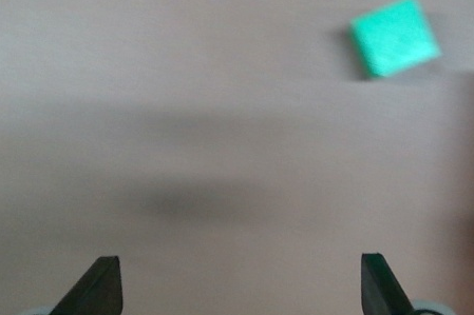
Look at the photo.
Any idea how wide the green cube is?
[A] 4 in
[B] 2 in
[C] 1 in

B

the depth at the green cube?
[A] 17 in
[B] 9 in
[C] 6 in
[D] 12 in

D

